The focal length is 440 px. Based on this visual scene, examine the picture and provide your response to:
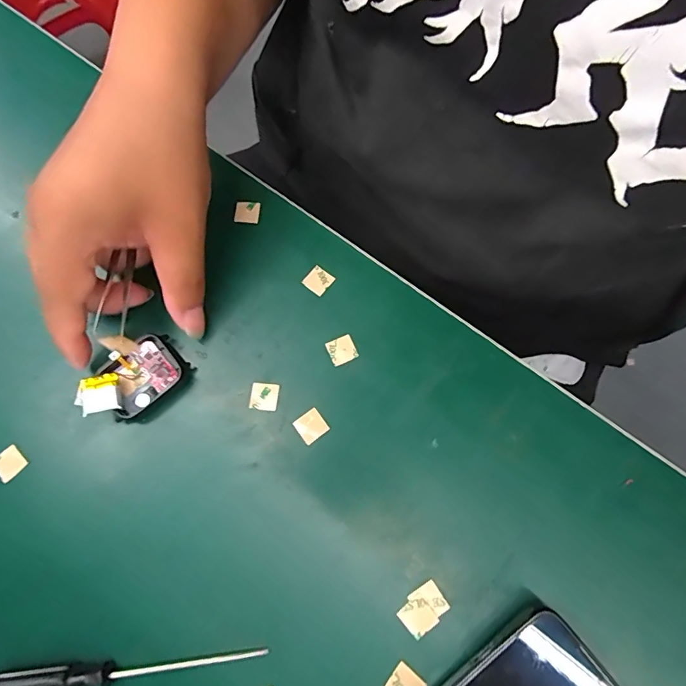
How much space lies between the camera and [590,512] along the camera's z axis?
0.229m

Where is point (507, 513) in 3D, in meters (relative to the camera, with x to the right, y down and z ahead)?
(0.086, 0.089, 0.230)

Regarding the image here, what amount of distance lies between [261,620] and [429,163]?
0.818ft

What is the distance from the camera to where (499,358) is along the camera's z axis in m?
0.255

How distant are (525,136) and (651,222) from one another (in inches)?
2.61

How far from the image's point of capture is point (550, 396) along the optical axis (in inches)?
9.77

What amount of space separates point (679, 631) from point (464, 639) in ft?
0.348

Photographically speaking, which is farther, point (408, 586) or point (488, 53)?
point (408, 586)

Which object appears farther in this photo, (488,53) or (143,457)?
(143,457)

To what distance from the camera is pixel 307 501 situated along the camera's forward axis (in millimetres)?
237

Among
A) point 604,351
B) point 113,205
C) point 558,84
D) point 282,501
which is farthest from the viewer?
point 604,351

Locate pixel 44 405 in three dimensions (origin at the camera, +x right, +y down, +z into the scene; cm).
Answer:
(-17.4, 3.6, 25.8)

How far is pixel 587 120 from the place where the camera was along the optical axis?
17.7cm

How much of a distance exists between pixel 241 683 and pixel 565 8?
31.2 centimetres

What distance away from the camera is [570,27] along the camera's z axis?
157 millimetres

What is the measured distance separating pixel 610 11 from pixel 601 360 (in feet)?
1.013

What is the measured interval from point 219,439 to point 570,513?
192 millimetres

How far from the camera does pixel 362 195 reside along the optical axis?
0.274 meters

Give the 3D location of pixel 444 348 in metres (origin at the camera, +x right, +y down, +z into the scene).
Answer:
(0.059, 0.003, 0.256)

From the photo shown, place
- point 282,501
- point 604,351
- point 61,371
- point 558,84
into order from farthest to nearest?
point 604,351
point 61,371
point 282,501
point 558,84

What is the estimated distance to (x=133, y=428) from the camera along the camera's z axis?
0.252 m

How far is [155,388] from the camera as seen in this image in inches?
9.85

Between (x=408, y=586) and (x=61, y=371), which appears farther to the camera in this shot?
(x=61, y=371)
